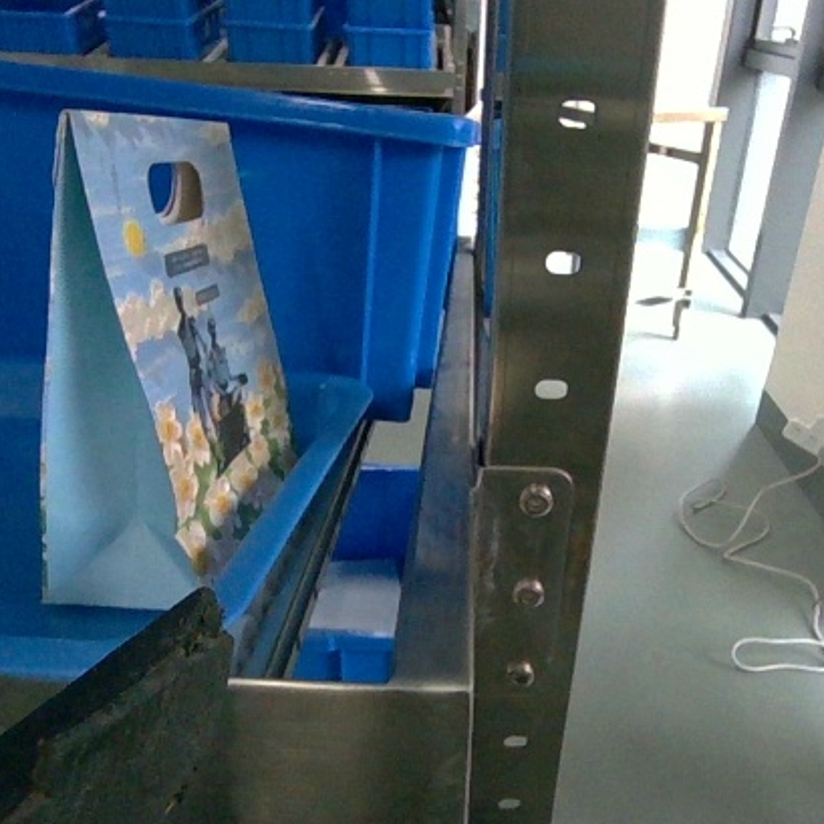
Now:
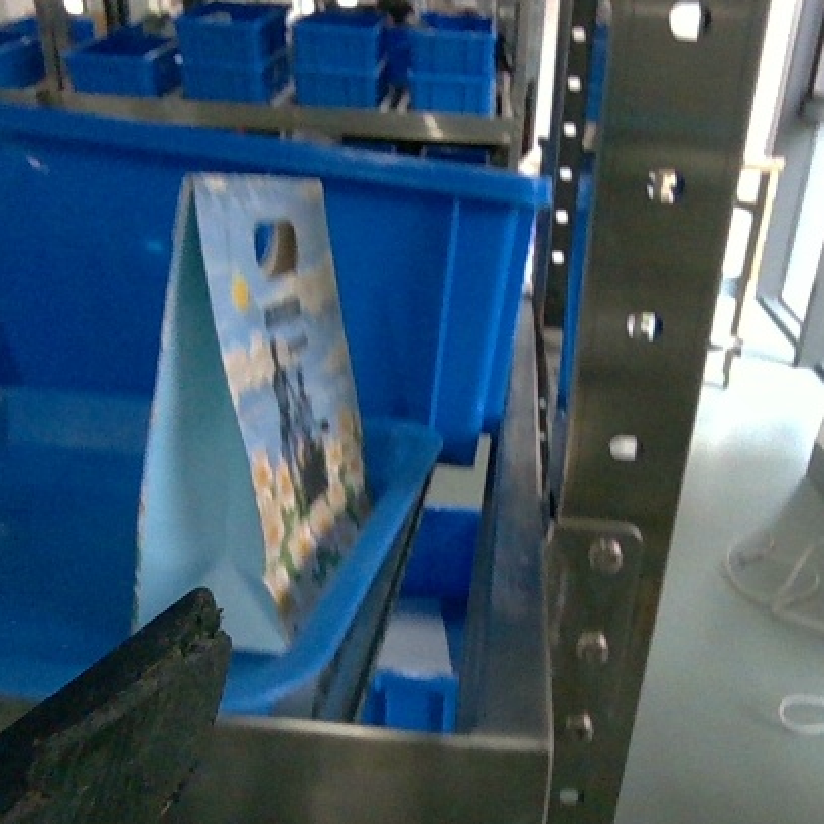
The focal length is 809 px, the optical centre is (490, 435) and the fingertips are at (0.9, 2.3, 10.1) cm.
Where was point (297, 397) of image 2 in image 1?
[208, 350]
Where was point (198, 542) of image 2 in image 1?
[106, 503]
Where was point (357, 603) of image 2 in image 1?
[278, 556]
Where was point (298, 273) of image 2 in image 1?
[204, 219]
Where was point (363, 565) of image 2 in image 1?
[284, 517]
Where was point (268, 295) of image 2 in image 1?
[169, 241]
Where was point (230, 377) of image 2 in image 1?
[126, 327]
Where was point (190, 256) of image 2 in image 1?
[72, 197]
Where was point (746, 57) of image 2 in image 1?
out of view
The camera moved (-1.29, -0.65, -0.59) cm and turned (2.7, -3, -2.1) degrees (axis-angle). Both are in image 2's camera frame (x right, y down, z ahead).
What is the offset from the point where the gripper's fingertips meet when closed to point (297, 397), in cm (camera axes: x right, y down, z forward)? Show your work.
Match in image 1: (208, 350)
Lens distortion: small
With the camera's turn undone = (208, 350) rotated by (-2.7, 3, 2.1) degrees = (258, 380)
Disparity in x = 258 - 297 = -39 px
Pixels from centre = 258 - 490 = -232 px
Depth = (focal length * move right - pixels from centre * move ahead) / disparity = (809 * (-1.29) - (-232) * (-0.59)) / (-39) = (-1043.61 - 136.88) / (-39) = -1180.49 / (-39) = 30.3 cm
Right of the camera = (x - centre x) * depth / focal length = (297 - 490) * 30.3 / 809 = -7.2 cm
Down from the camera = (y - centre y) * depth / focal length = (397 - 435) * 30.3 / 809 = -1.4 cm
From the fingertips = (right, down, depth) - fingertips = (-7.2, -1.4, 30.3) - (0.9, 2.3, 10.1) = (-8.1, -3.7, 20.2) cm
Would the fingertips close on that exact spot? no
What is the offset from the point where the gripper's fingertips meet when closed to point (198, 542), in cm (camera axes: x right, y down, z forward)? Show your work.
Match in image 1: (106, 503)
Lens distortion: small
With the camera's turn undone = (106, 503) rotated by (-2.7, 3, 2.1) degrees = (152, 526)
Disparity in x = 152 - 198 = -46 px
Pixels from centre = 152 - 490 = -338 px
Depth = (focal length * move right - pixels from centre * move ahead) / disparity = (809 * (-1.29) - (-338) * (-0.59)) / (-46) = (-1043.61 - 199.42) / (-46) = -1243.03 / (-46) = 27.0 cm
Right of the camera = (x - centre x) * depth / focal length = (198 - 490) * 27.0 / 809 = -9.7 cm
Down from the camera = (y - centre y) * depth / focal length = (542 - 435) * 27.0 / 809 = 3.6 cm
From the fingertips = (right, down, depth) - fingertips = (-9.7, 3.6, 27.0) - (0.9, 2.3, 10.1) = (-10.6, 1.3, 16.9) cm
Would the fingertips close on that exact spot? no
